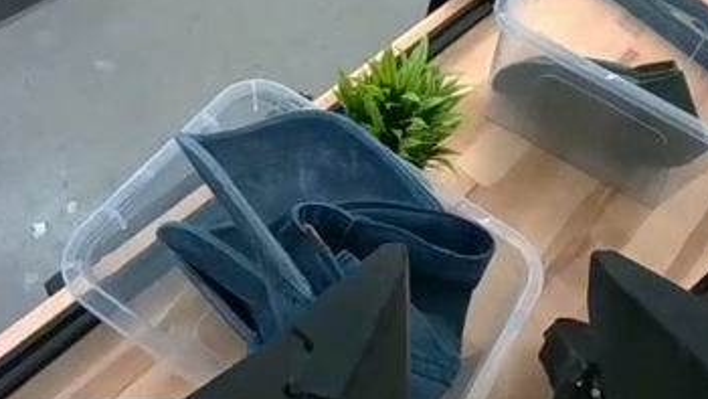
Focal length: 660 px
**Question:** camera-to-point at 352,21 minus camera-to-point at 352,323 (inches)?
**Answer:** 65.7

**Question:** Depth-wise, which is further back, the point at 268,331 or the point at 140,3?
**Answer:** point at 140,3

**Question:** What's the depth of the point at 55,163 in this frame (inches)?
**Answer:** 59.8

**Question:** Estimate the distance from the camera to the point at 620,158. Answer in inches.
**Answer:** 23.2

